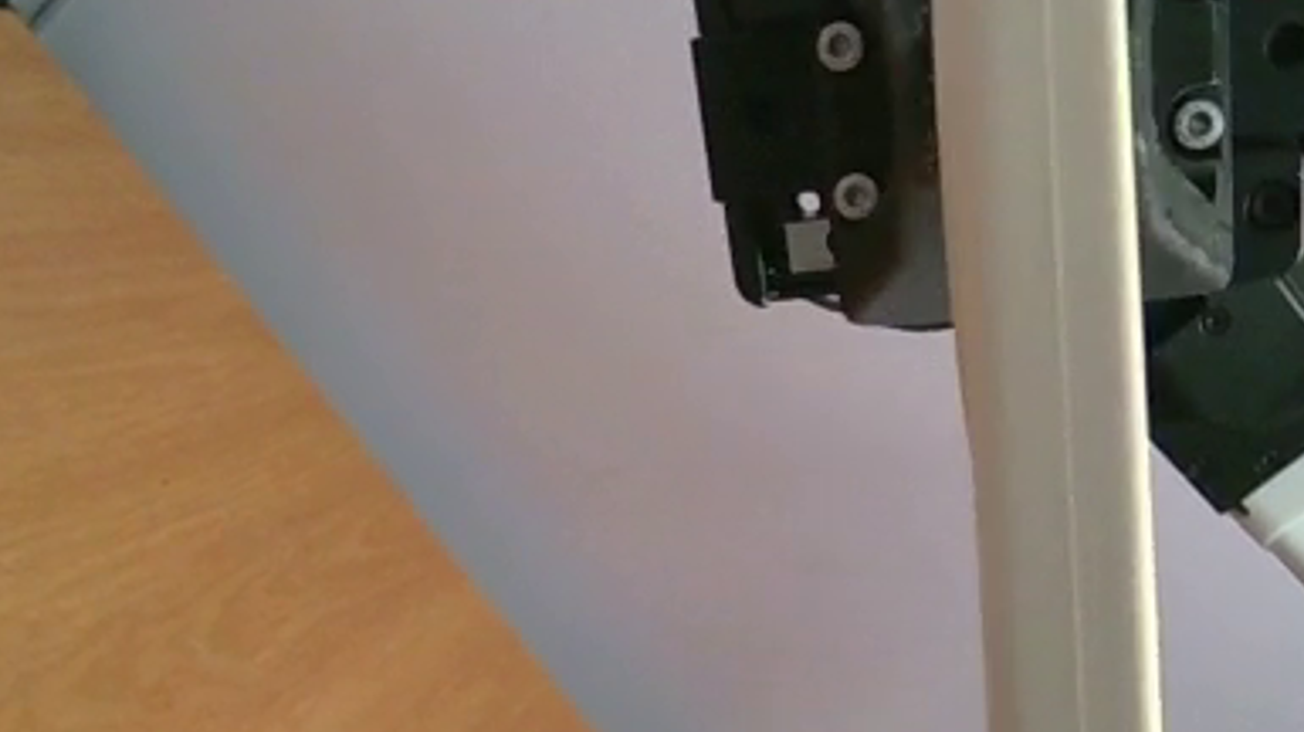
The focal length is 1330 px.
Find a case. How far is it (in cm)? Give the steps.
Position in the image: (1075, 506)
Edge pixels: (965, 418), (1141, 409)
Size in the image = √((1141 − 965)² + (418 − 409)²) = 176 px
Real size ≈ 1.2 cm
Distance = focal length × real size ÷ size in the image = 1330 × 1.2 ÷ 176 = 9.1 cm
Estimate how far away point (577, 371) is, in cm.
79.1
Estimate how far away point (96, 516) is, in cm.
57.7
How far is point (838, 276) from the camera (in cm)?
21.0
